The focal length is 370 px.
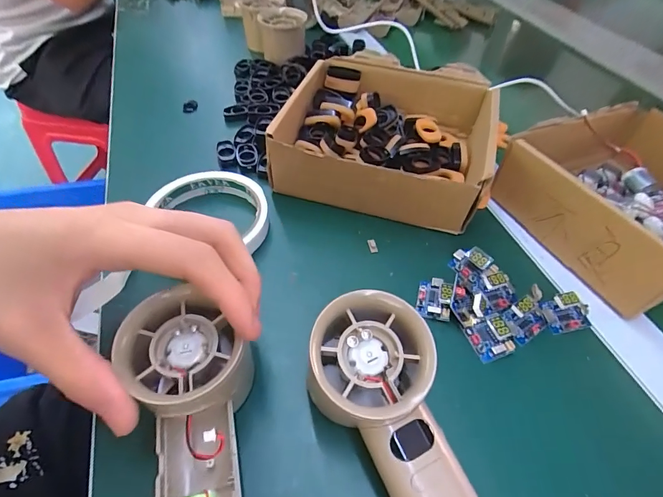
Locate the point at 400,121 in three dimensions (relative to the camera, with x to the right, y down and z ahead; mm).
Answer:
(68, -124, 366)

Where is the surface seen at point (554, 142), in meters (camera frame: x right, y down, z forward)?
(0.190, -0.090, 0.317)

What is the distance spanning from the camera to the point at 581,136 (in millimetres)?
324

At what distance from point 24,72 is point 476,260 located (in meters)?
0.90

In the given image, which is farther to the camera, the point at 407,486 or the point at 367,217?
the point at 367,217

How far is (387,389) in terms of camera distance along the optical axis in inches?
6.67

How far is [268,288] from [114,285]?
0.10 meters

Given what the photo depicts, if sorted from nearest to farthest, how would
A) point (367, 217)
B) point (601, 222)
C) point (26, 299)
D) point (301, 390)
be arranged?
point (26, 299)
point (301, 390)
point (601, 222)
point (367, 217)

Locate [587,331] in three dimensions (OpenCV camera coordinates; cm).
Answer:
(16.7, 5.4, 24.3)

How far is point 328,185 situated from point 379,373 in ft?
0.53

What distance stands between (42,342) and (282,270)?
5.71 inches

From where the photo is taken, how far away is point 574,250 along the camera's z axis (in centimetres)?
26.6

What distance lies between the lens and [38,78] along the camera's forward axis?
75.4cm

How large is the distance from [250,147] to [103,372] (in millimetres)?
237

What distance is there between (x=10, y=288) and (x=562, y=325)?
296 mm

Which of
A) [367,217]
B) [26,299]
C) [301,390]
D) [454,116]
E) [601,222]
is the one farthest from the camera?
[454,116]

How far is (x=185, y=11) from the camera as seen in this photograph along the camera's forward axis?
594 millimetres

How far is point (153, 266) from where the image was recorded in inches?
6.13

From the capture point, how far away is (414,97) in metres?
0.37

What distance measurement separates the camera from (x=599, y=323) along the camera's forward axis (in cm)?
24.6

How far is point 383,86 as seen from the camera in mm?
364

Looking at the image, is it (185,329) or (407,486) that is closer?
(407,486)
